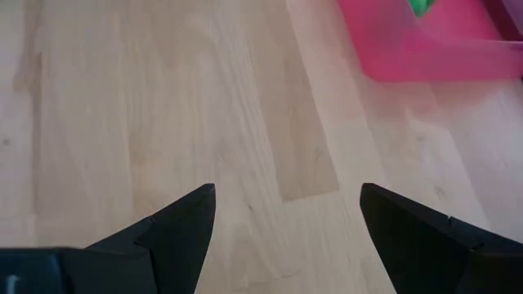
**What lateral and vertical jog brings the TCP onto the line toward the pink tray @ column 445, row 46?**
0.120 m right, then 0.058 m up

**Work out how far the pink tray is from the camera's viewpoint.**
0.187 m

